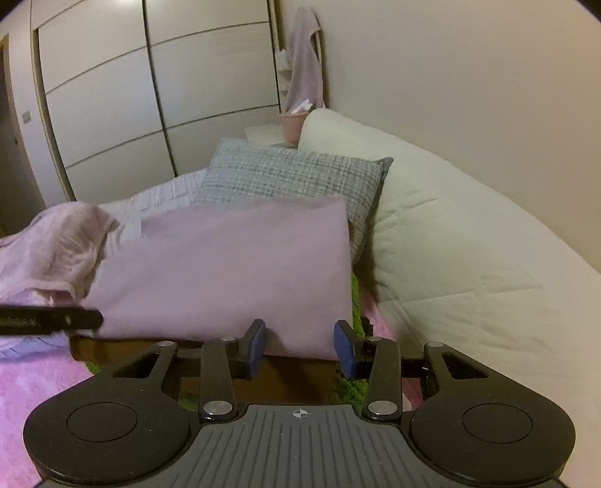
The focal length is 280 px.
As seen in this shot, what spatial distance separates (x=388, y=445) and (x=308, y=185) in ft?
1.886

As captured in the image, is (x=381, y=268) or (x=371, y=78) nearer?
(x=381, y=268)

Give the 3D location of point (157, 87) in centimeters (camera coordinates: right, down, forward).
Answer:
(-94.7, -115.2, 150.7)

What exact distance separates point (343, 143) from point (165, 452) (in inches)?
32.73

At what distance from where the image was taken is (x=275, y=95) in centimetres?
179.6

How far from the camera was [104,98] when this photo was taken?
4.580 feet

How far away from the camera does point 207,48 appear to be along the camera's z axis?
147.0cm

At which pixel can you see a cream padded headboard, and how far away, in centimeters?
[451, 233], 38.9 centimeters

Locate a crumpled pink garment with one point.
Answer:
(49, 248)

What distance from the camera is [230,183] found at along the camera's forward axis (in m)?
0.608

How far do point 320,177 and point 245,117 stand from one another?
5.047ft

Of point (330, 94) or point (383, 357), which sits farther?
point (330, 94)

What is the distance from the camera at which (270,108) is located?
1.839 meters

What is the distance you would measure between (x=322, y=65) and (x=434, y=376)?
1.285 m

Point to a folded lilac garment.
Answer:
(225, 270)

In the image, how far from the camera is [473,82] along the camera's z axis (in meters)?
0.387

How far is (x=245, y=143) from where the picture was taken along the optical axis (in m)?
0.663

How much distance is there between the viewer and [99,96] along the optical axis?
54.13 inches

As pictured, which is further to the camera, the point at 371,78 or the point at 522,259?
the point at 371,78

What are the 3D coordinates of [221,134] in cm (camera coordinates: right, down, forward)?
(-53.2, -86.6, 184.8)
